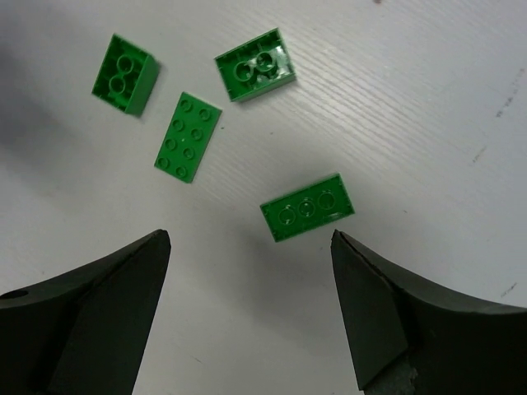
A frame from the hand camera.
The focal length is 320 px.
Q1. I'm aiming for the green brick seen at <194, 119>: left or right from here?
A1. left

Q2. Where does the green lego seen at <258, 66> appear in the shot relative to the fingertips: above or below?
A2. Above.

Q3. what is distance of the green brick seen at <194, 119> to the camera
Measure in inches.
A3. 10

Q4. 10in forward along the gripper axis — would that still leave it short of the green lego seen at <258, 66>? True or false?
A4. False.

